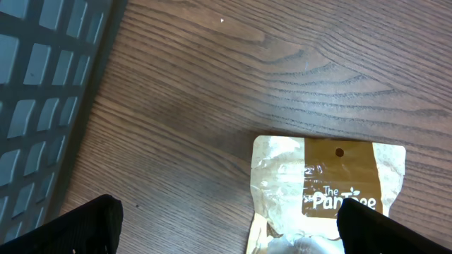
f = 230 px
axial distance tip to the brown snack bag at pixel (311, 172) (cm): 8.4
the brown snack bag lateral offset from the fingertips (cm; use signs: + is right): 7.1
